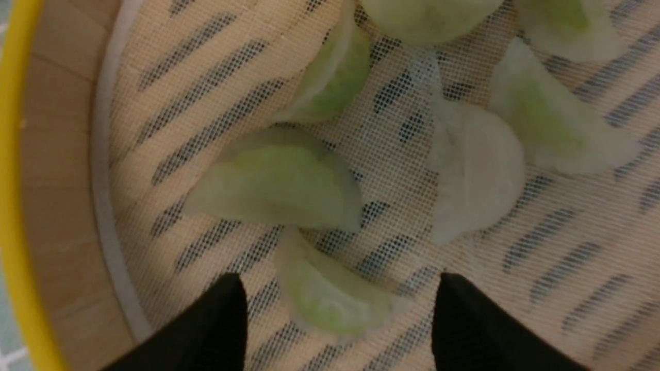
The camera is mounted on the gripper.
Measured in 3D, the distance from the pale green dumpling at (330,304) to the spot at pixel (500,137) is 7 cm.
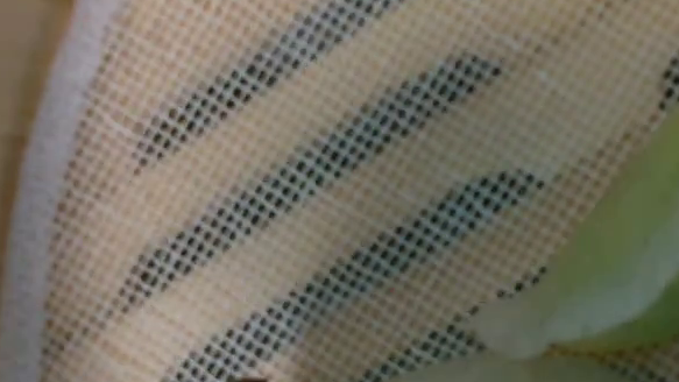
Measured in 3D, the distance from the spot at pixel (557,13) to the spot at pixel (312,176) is 3 cm.
